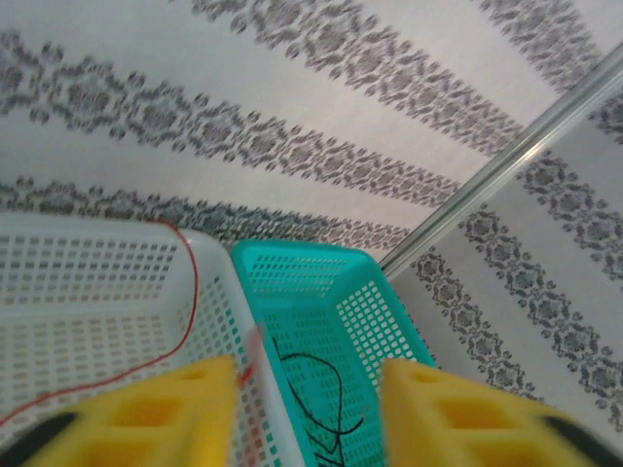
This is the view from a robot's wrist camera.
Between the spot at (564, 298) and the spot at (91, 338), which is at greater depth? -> The spot at (564, 298).
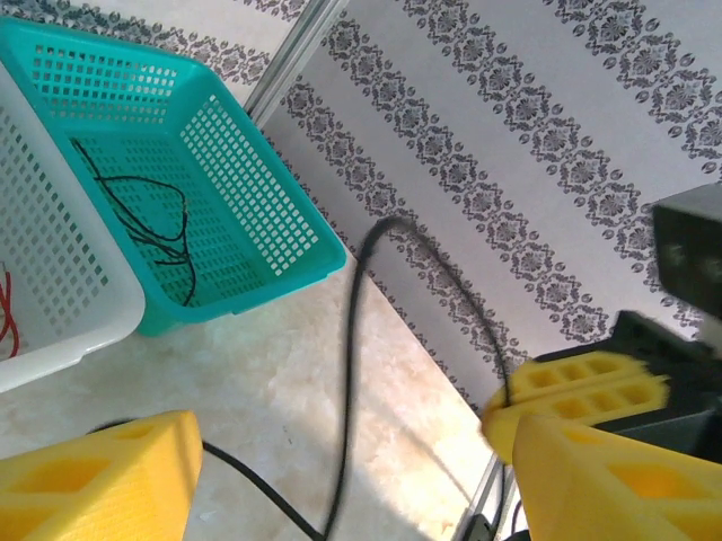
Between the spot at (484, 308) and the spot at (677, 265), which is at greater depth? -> The spot at (484, 308).
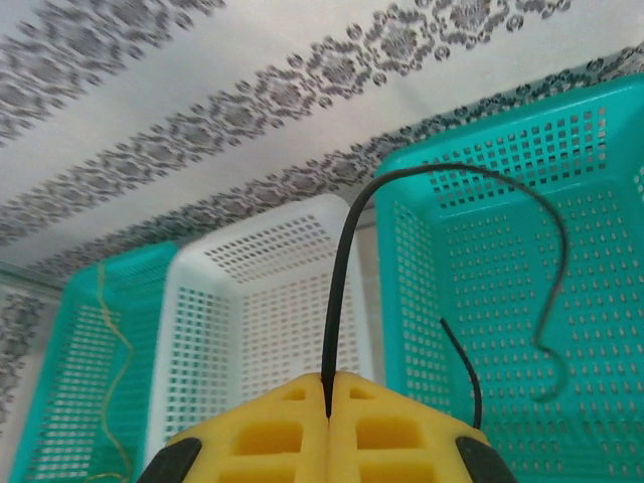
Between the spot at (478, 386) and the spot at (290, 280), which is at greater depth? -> The spot at (290, 280).
